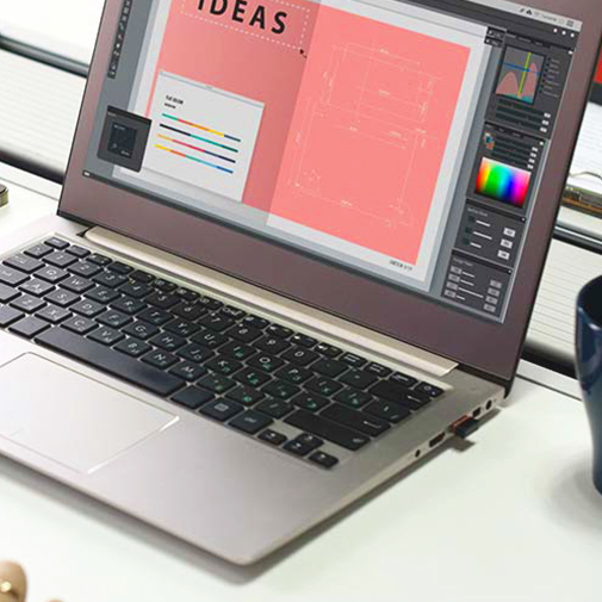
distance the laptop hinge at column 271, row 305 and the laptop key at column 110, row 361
approximately 0.110m
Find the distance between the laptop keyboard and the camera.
approximately 1.127m
